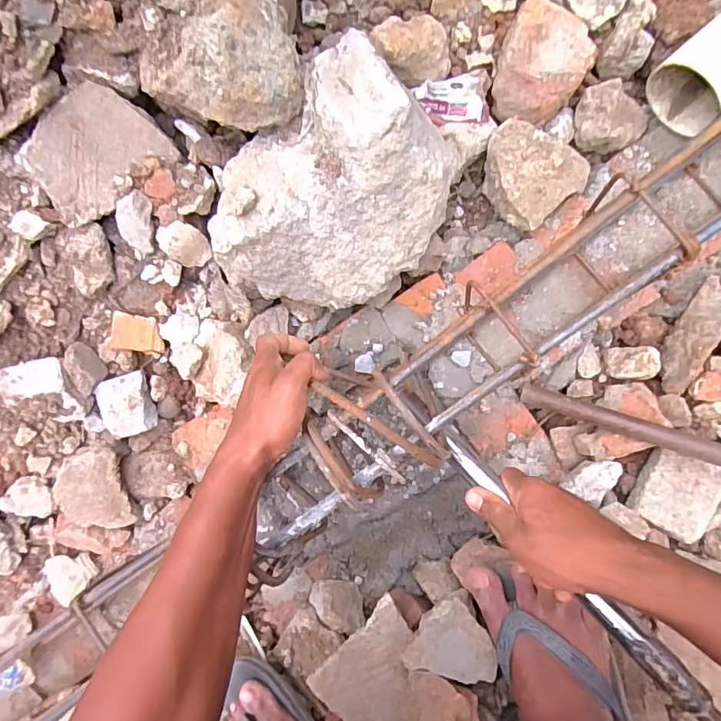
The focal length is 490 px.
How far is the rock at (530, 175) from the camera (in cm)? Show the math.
Endpoints: (489, 139), (583, 191)
Actual size: about 12.3 cm
Size in pixels = sqrt((583 - 489)^2 + (191 - 139)^2) = 107 px
Distance from the camera = focal length * actual size / size in pixels = 490 * 12.3 / 107 = 56.3 cm
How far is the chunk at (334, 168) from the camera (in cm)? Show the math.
Endpoints: (400, 81), (232, 283)
Actual size: about 27.1 cm
Size in pixels = sqrt((400 - 232)^2 + (283 - 81)^2) = 263 px
Distance from the camera = focal length * actual size / size in pixels = 490 * 27.1 / 263 = 50.5 cm
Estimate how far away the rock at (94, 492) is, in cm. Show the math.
Endpoints: (52, 492), (127, 493)
Actual size: about 9.5 cm
Size in pixels = sqrt((127 - 52)^2 + (493 - 492)^2) = 75 px
Distance from the camera = focal length * actual size / size in pixels = 490 * 9.5 / 75 = 62.1 cm
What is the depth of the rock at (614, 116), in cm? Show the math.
Endpoints: (610, 79), (610, 153)
Actual size: about 8.3 cm
Size in pixels = 153 - 79 = 74 px
Distance from the camera = focal length * actual size / size in pixels = 490 * 8.3 / 74 = 55.0 cm
